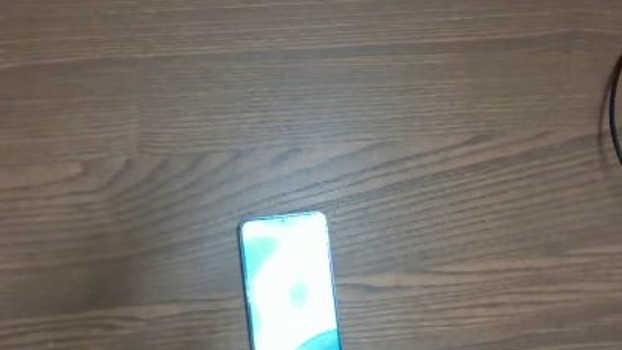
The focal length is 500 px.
Query: Quick one: depth of the glowing phone at (291, 308), in millimetres? A rough figure will do. Digits only.
Result: 417
Query: How far off is pixel (190, 31) from the glowing phone at (291, 308), in millimetres? A rough figure will do. Digits only.
Result: 260
Query: Report the depth value at pixel (310, 83). Give it in millimetres. A rough figure will do. Digits only.
Result: 469
Query: Estimate how far from the lens pixel (190, 31) is. Give it in millimetres. A rough figure will do. Digits only.
Result: 455
Query: what's the gap in depth from pixel (135, 259) to pixel (604, 8)
Give it in millimetres. A rough figure will do. Digits only.
Result: 145
Query: I want to know how far pixel (135, 259) is from pixel (604, 8). Give it in millimetres. A rough figure will do. Digits only.
Result: 533
Query: Estimate how far pixel (180, 271) lies from pixel (310, 83) in the physical scene. Give it in millimetres. A rough figure will do. Digits only.
Result: 205
